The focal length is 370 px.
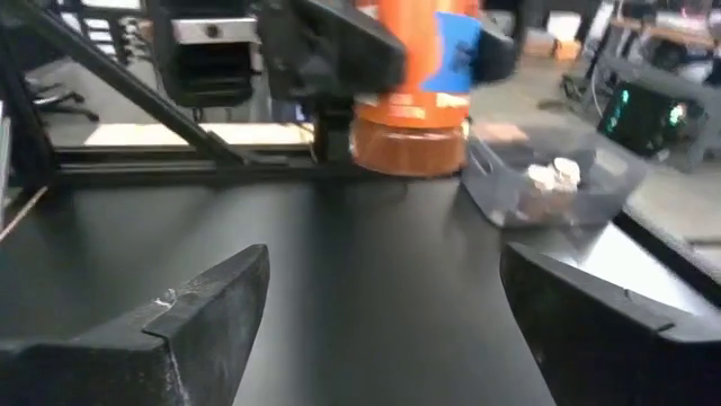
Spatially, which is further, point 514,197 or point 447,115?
point 514,197

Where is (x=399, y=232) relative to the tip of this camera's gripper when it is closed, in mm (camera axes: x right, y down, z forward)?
(37, 21, 319)

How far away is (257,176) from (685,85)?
3.29 m

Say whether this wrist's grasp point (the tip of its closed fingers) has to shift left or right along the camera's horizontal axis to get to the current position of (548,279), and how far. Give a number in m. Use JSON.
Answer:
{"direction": "right", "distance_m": 0.034}

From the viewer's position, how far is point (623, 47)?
3.27 m

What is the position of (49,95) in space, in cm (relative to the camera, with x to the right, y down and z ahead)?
(-220.5, -73.8, 258.2)

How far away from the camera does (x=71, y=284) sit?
1.063 ft

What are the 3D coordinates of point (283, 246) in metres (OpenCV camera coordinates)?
(-0.080, 0.050, 0.390)

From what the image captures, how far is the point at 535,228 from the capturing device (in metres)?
0.46

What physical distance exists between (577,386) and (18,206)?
0.54m

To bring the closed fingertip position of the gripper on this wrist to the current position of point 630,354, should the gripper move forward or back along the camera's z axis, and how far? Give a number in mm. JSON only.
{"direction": "back", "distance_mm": 46}

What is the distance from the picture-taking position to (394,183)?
1.713 ft

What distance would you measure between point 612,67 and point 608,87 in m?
0.17

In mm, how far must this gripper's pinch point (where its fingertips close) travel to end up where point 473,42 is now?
77

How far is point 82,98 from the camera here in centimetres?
262.3

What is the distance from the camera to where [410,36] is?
0.369ft

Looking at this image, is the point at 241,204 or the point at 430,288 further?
the point at 241,204

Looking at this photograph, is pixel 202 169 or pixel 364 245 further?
pixel 202 169

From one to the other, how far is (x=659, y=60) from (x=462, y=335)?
400.0 cm

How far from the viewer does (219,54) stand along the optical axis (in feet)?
0.57

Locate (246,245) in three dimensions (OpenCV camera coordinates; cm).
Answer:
(-11.8, 4.9, 38.6)

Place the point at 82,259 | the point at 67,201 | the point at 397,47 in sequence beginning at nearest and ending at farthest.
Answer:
1. the point at 397,47
2. the point at 82,259
3. the point at 67,201

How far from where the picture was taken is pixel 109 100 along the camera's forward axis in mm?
2686

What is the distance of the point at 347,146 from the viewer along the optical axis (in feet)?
1.64

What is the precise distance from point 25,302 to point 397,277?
325mm

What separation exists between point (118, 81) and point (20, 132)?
0.404ft

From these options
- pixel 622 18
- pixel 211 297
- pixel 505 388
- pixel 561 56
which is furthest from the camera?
pixel 561 56
